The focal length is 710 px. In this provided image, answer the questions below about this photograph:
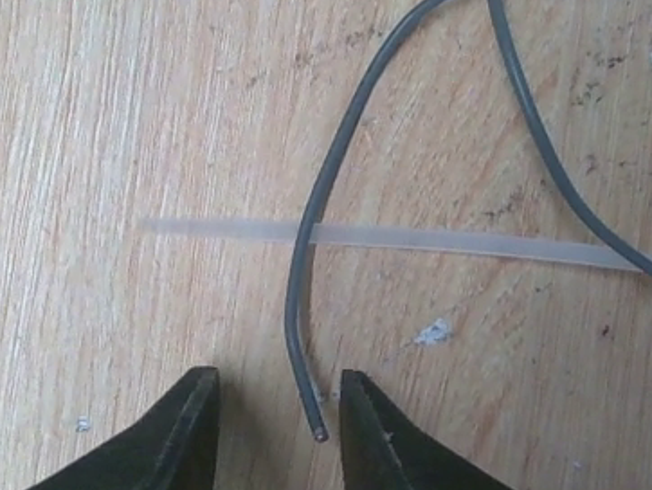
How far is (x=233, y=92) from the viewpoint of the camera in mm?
157

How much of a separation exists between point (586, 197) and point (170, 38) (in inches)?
3.89

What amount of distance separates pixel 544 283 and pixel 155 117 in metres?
0.093

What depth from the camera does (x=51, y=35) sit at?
0.154 m

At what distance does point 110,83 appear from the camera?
15.5cm

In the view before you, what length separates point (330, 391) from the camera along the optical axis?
0.153m

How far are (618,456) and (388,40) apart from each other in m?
0.106

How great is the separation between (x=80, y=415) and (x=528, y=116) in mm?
118

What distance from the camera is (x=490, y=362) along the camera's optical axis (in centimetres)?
15.7

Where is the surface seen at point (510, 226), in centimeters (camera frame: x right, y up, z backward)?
(4.1, 0.4, -16.0)

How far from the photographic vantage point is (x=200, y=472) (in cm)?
10.7

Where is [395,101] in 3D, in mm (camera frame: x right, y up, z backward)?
(15, 31, -160)

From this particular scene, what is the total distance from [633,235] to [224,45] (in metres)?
0.101

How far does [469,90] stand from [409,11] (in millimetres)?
22

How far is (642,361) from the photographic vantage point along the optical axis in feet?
0.525

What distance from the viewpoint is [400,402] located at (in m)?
0.154

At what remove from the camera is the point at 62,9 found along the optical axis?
0.155 m

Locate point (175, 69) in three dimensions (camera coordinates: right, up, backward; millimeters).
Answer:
(-33, 38, -156)
